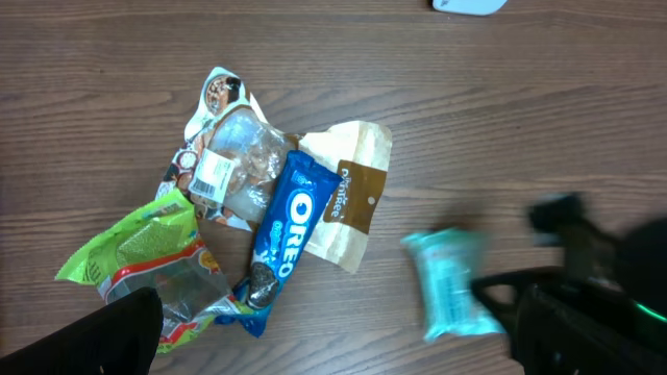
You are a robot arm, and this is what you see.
> Depth of point (x=287, y=344) from the viewer? Use cm.
37.5 centimetres
> Is point (x=196, y=25) more remote from the camera than point (x=599, y=308)? Yes or no?
yes
> Which is nearer in depth, point (x=485, y=76) or point (x=187, y=96)?
point (x=187, y=96)
> Give the depth of point (x=106, y=241) relative to the camera. Use cm.
30.9 centimetres
> What's the camera depth reading for point (x=285, y=344)? Use cm.
37.5 centimetres
